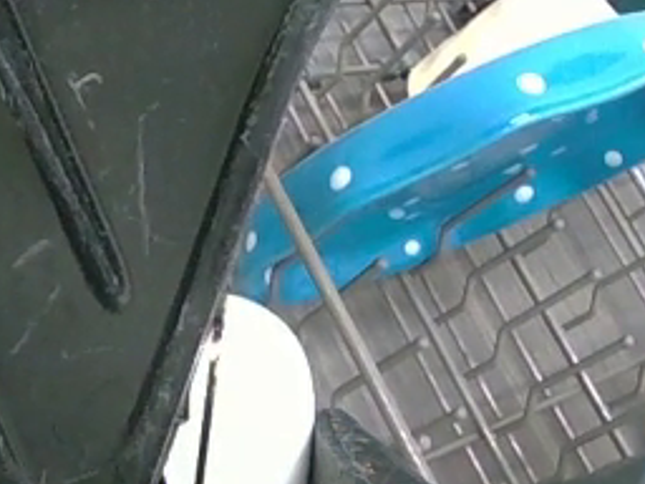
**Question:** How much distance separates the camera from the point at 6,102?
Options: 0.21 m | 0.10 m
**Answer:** 0.10 m

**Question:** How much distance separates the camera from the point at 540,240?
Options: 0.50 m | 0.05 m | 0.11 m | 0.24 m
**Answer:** 0.50 m

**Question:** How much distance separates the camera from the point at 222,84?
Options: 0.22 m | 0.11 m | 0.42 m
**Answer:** 0.11 m

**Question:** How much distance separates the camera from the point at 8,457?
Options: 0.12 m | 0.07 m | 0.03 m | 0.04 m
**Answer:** 0.12 m

